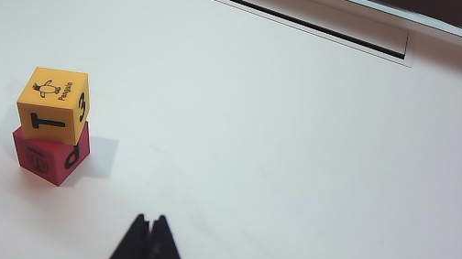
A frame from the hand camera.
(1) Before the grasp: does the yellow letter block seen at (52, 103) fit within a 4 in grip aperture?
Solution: yes
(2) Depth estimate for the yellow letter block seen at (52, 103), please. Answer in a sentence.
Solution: The z-distance from the camera to the yellow letter block seen at (52, 103) is 0.36 m.
